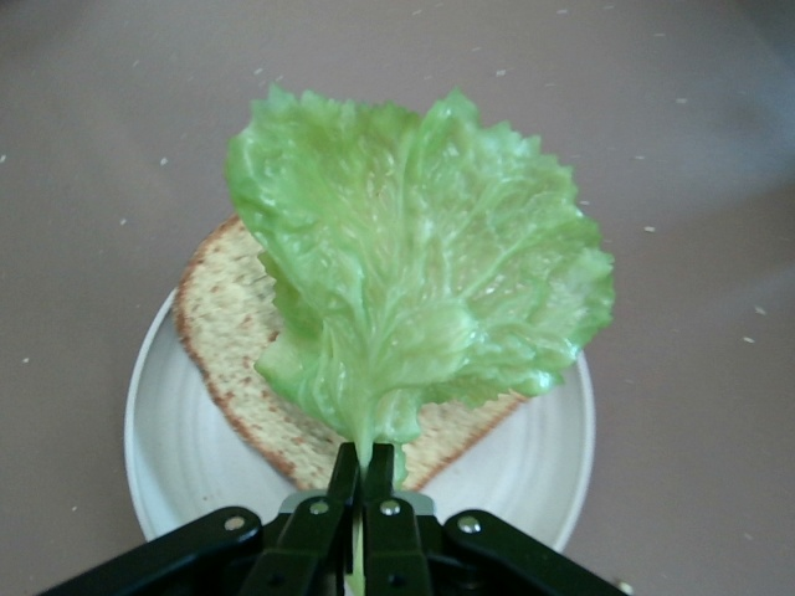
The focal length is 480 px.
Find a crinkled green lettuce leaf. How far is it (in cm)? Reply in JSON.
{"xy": [435, 260], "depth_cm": 13.9}
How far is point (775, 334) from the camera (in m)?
0.272
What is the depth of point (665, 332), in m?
0.262
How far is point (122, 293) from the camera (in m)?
0.222
